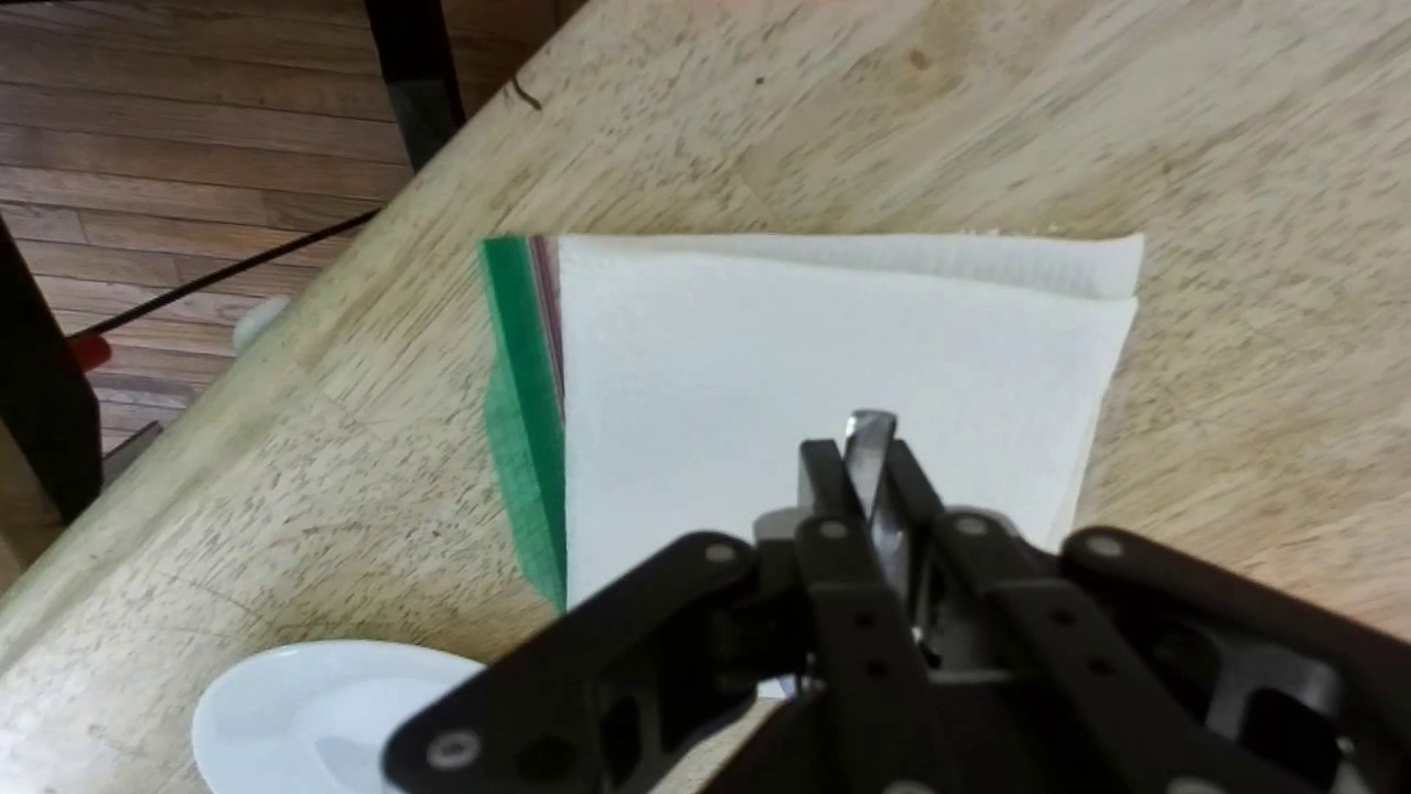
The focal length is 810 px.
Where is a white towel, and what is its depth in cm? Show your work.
Location: (746, 334)
Edges: (565, 420), (1096, 417)
Size in the image = sqrt((1096 - 565)^2 + (420 - 417)^2) = 531 px
Actual size ≈ 14.6 cm
Depth = focal length * actual size / size in the image = 810 * 14.6 / 531 = 22.3 cm
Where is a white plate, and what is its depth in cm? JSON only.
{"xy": [301, 712], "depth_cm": 30.7}
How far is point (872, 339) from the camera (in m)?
0.211
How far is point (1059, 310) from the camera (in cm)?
20.1
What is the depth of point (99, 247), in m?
1.256
